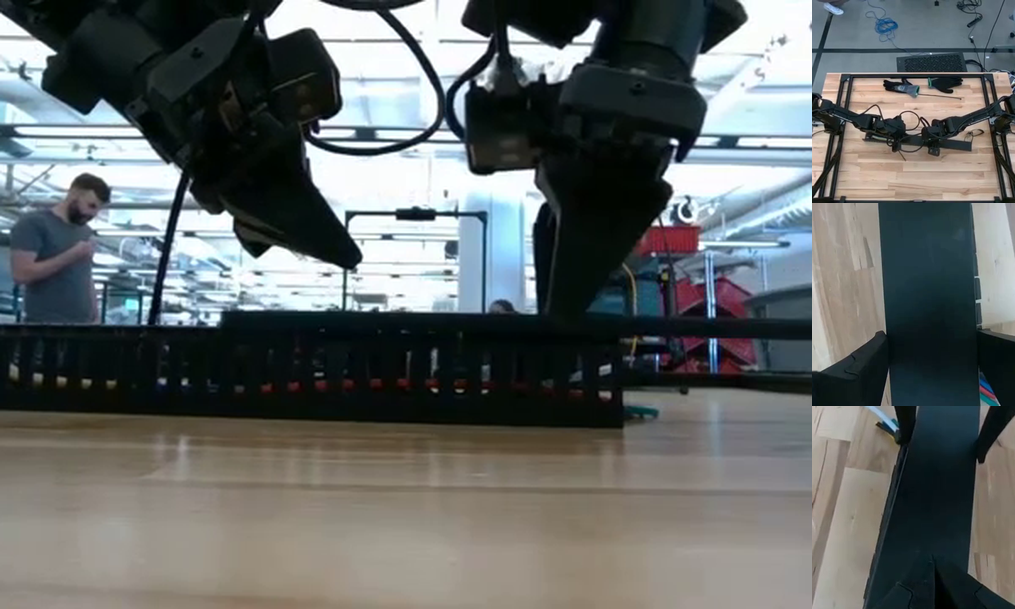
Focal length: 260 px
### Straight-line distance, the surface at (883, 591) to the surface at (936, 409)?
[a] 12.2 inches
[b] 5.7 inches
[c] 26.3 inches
b

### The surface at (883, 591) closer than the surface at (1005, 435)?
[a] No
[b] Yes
b

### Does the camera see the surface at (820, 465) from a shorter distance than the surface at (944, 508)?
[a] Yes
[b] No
b

